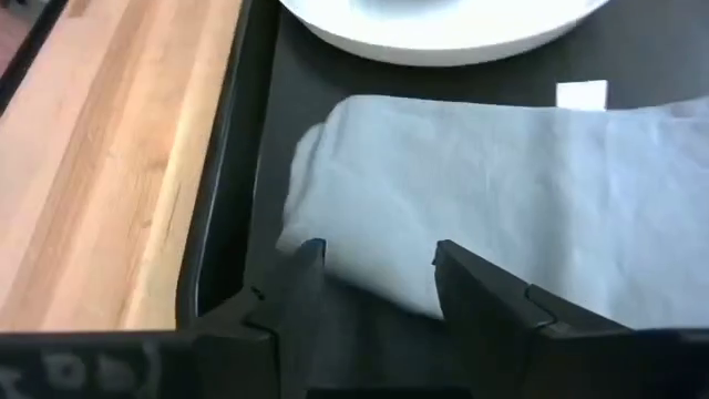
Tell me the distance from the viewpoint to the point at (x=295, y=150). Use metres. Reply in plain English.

The z-distance from the camera to the point at (x=295, y=150) is 0.228 m.

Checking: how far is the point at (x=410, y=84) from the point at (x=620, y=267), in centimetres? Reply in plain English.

The actual distance between the point at (x=410, y=84) and the point at (x=620, y=267) is close to 14.8 cm.

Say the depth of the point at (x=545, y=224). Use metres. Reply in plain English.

In this image, the depth of the point at (x=545, y=224) is roughly 0.169 m.

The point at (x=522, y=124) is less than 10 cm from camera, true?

no

